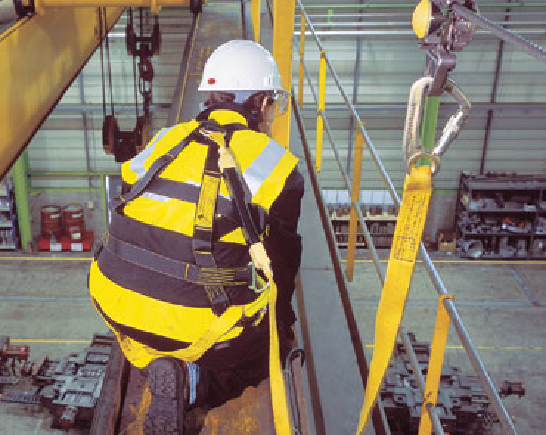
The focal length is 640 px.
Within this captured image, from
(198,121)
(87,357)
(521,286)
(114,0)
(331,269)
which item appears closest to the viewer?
(198,121)

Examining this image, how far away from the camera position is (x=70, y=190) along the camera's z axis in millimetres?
15935

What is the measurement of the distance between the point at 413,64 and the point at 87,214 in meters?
8.72

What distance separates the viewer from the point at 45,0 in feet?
14.9

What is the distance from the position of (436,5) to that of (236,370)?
1.65m

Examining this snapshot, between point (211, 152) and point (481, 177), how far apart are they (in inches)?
579

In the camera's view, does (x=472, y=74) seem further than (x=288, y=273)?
Yes

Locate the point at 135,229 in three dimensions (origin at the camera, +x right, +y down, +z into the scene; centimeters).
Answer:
(-50, 4, 227)

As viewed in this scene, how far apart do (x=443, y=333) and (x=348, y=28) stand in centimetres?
1332

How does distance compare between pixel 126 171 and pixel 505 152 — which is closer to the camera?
pixel 126 171

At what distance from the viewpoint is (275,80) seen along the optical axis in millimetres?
2962

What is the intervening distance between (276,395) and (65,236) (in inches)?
574

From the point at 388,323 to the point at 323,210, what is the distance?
275 cm

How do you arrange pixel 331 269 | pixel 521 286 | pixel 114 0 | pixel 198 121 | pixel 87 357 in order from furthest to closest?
pixel 521 286, pixel 87 357, pixel 114 0, pixel 331 269, pixel 198 121

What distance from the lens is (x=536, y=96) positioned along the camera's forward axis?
52.7ft

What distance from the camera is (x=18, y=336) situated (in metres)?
12.1

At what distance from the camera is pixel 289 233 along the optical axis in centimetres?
253

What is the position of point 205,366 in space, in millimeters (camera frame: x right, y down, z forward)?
(-272, 593, 2523)

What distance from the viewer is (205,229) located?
2.19m

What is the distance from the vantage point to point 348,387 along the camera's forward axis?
291cm

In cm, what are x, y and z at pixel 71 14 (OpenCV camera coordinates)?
(-178, -178, 552)

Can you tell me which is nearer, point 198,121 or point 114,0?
point 198,121

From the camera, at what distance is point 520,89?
52.3ft
